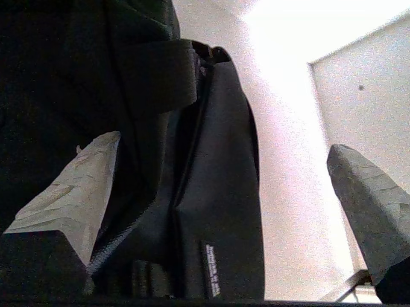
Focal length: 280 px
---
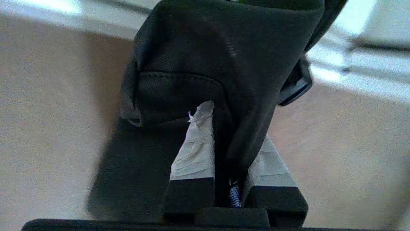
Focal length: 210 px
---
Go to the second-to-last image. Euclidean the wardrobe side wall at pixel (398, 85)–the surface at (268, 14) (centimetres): 29.8
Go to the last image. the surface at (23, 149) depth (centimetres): 27.2
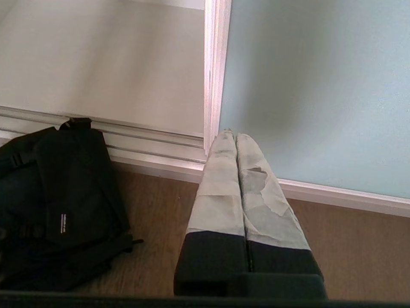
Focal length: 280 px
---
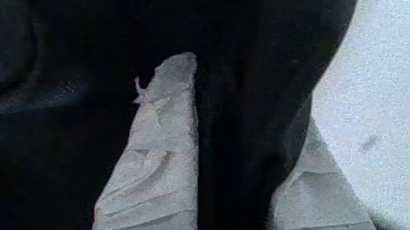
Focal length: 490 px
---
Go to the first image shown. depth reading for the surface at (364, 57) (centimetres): 60.5
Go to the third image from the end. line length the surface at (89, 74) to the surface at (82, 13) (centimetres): 8.5
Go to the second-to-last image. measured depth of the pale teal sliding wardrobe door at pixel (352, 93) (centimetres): 37.1
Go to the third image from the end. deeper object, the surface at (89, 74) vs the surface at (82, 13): surface at (89, 74)
